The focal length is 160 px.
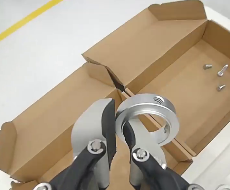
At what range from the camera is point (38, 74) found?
4.562ft

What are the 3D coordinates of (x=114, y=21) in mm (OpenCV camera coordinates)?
(-7, -711, 1574)

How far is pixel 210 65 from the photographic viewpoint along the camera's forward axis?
430 mm

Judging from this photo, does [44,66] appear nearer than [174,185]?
No

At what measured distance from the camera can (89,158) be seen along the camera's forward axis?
0.074 m

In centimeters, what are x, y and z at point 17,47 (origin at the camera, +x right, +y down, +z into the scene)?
(-94.7, -45.8, 155.3)

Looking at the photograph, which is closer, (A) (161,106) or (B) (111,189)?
(A) (161,106)

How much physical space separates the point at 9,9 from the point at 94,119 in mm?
2309

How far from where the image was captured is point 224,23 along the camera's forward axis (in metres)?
0.506

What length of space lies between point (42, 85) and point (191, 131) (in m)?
1.279

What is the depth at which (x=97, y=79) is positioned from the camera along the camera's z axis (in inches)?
18.06

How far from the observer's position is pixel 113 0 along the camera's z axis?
170.5 cm

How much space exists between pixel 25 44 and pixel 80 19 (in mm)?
599

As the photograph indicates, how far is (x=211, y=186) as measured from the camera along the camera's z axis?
309 mm

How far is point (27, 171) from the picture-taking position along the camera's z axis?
1.085ft

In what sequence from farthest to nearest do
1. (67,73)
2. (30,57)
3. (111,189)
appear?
1. (30,57)
2. (67,73)
3. (111,189)

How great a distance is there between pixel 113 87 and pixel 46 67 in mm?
1218

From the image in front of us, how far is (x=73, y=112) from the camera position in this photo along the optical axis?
0.379 m

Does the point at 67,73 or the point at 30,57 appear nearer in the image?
the point at 67,73

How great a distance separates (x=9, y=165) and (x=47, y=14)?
1.760 meters

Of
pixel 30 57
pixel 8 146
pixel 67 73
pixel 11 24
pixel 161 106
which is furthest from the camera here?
pixel 11 24

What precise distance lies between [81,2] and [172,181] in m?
1.995

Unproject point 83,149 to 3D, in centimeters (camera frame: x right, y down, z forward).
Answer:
(-1.7, 2.9, 8.0)
